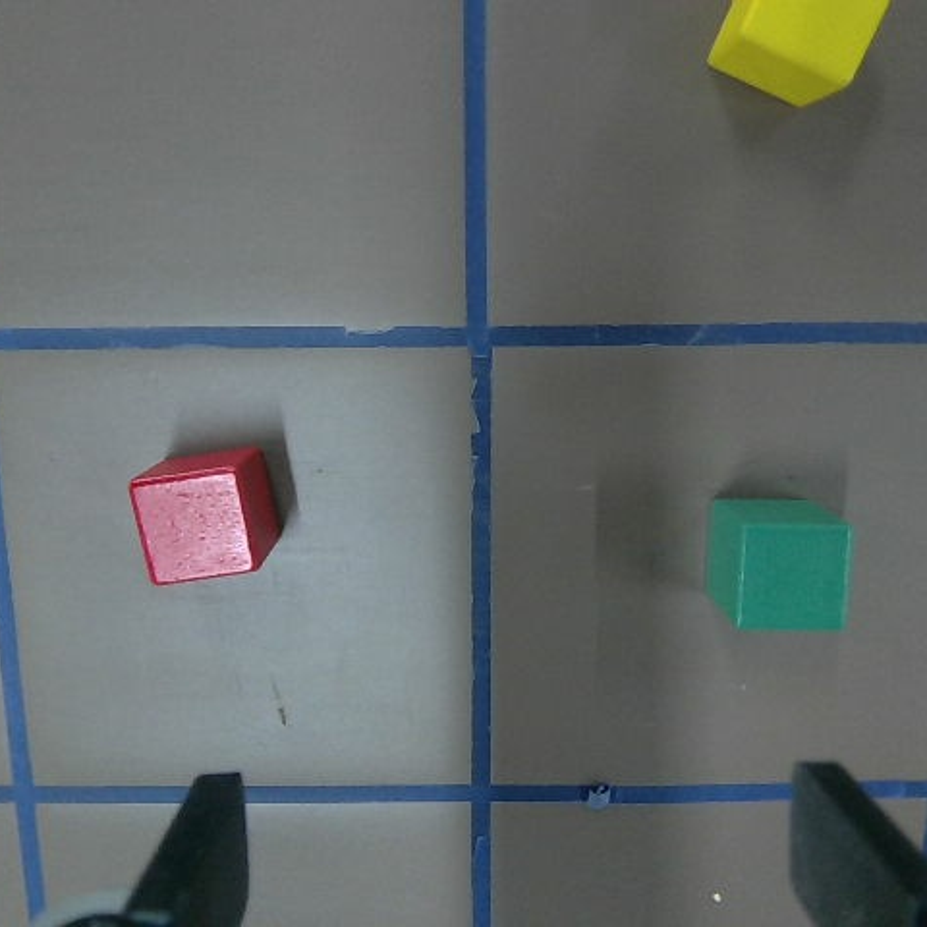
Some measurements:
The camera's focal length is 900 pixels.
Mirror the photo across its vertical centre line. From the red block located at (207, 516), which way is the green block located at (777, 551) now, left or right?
left
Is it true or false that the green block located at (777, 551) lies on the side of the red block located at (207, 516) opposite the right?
false
